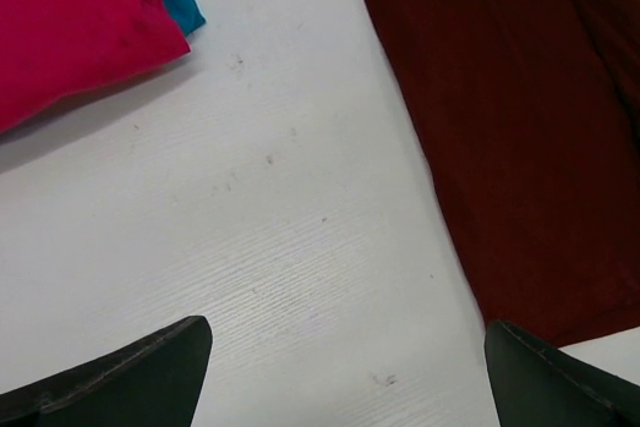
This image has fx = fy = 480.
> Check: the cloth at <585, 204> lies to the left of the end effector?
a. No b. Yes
a.
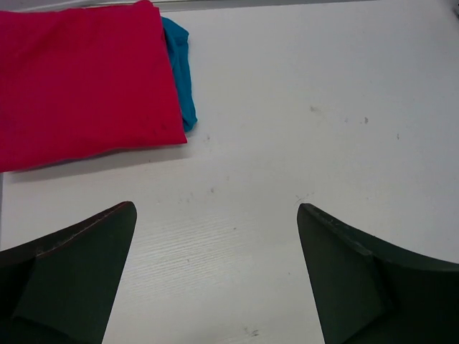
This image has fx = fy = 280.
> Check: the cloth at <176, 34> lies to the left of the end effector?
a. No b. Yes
b.
